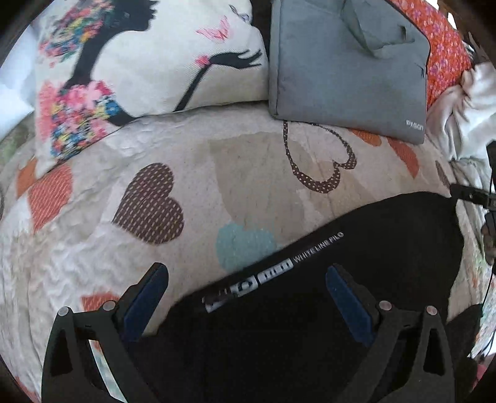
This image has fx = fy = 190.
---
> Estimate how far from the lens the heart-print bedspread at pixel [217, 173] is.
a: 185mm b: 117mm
a
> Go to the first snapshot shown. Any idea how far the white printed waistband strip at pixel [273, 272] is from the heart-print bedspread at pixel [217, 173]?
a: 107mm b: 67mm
a
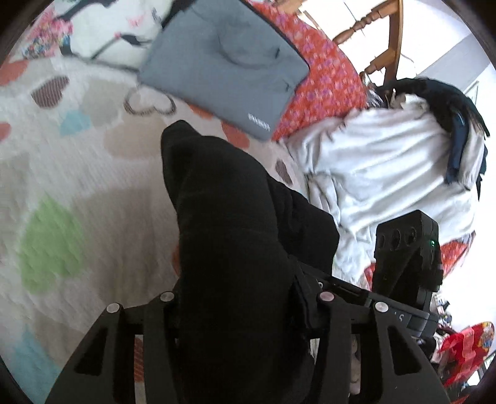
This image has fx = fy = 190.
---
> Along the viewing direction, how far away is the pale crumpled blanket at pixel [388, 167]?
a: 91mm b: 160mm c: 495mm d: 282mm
c
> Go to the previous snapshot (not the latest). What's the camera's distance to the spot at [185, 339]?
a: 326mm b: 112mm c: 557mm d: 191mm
b
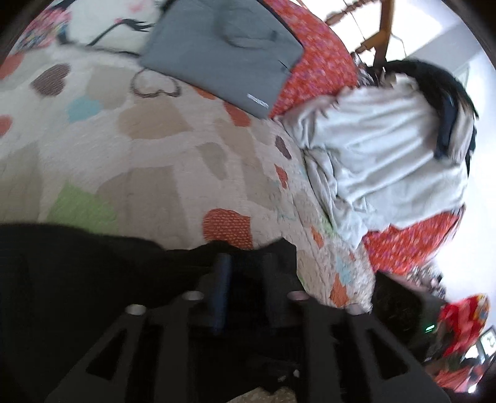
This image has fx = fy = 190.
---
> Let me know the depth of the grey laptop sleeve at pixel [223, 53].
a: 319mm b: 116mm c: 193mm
a
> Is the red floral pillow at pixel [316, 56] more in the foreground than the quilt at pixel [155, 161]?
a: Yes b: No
b
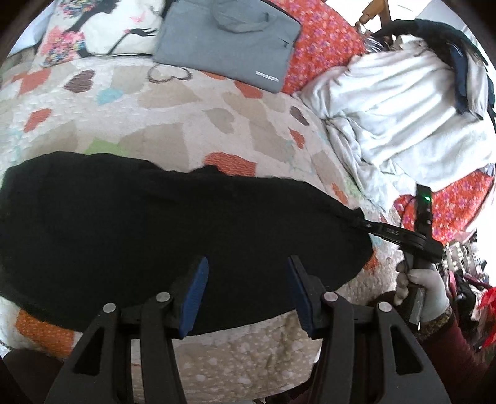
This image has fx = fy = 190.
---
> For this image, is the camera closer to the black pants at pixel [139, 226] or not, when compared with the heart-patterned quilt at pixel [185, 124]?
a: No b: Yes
b
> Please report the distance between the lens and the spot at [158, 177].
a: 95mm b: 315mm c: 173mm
c
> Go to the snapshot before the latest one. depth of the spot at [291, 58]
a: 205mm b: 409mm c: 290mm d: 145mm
b
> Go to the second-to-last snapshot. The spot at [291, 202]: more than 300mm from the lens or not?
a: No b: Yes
b
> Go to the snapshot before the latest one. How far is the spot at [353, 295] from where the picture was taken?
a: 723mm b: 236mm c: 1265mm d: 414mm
d
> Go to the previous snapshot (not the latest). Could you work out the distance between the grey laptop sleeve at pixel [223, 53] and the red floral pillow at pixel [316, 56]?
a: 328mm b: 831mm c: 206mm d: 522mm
a
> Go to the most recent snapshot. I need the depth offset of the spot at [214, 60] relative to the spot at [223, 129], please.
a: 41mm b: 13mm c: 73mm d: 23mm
c
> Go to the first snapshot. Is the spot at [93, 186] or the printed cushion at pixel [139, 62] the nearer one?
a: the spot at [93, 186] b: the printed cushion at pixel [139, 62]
b
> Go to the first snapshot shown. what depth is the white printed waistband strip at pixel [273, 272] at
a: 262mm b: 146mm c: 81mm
b
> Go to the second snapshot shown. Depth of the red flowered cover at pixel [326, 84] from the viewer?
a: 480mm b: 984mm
a
